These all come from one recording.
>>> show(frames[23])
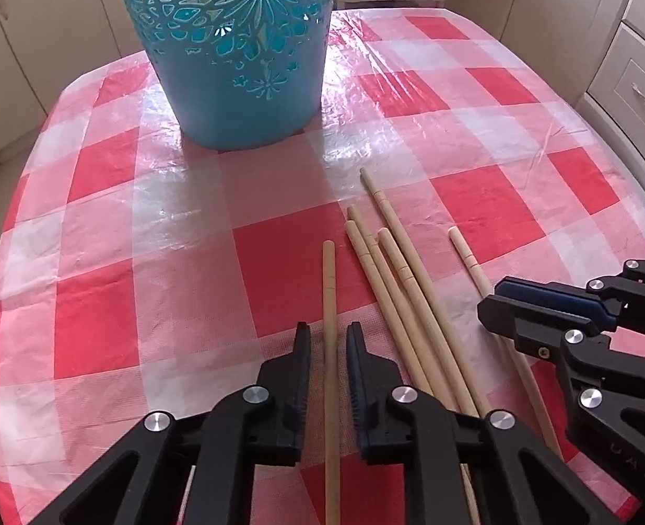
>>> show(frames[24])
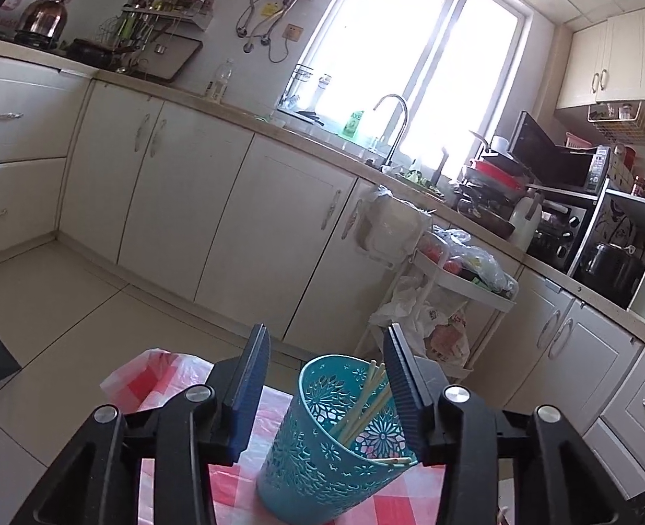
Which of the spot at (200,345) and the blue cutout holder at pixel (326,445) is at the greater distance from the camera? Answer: the spot at (200,345)
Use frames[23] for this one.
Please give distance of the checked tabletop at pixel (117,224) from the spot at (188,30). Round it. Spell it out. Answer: eleven centimetres
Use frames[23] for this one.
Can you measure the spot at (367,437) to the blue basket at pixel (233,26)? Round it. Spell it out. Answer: fifteen centimetres
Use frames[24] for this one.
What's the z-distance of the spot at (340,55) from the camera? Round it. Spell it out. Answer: one hundred forty-five centimetres
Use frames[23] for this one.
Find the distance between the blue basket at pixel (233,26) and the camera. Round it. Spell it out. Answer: ten centimetres
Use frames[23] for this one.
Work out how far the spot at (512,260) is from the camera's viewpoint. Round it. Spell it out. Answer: fifteen centimetres
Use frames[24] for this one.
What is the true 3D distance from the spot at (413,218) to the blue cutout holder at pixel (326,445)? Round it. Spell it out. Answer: eighty centimetres
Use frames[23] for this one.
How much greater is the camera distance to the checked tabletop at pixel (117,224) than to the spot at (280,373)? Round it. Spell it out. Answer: six centimetres
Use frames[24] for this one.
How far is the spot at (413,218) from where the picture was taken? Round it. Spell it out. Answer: ninety-one centimetres
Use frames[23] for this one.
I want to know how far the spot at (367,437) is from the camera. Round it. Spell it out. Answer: seven centimetres
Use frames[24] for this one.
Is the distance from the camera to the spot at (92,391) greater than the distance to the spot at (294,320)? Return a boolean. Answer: false
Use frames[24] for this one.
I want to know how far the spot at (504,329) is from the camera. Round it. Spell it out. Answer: one hundred seven centimetres
